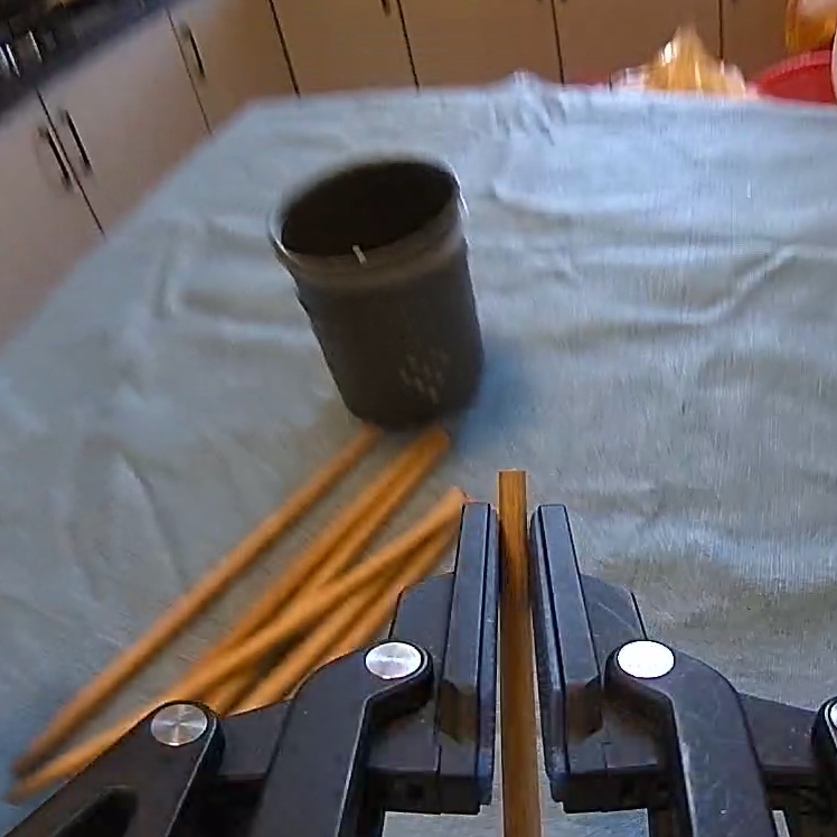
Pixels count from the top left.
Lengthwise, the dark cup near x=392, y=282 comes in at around 12.3 cm.
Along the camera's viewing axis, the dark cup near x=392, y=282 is 26.6 cm out.
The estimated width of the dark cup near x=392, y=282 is 7.1 cm.
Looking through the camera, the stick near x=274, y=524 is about 28.3 cm away.
